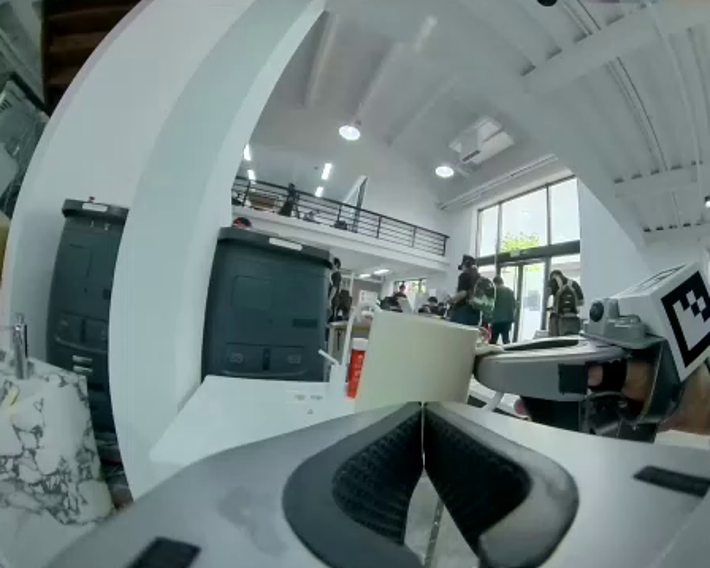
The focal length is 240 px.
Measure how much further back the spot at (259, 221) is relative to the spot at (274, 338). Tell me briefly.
About 4.9 m.
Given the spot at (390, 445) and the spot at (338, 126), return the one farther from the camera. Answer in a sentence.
That would be the spot at (338, 126).
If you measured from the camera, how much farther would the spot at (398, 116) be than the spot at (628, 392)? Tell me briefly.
About 4.8 m.
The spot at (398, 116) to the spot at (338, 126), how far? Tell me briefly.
Estimated: 1.5 m.
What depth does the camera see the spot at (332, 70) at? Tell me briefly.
4.1 m or so.
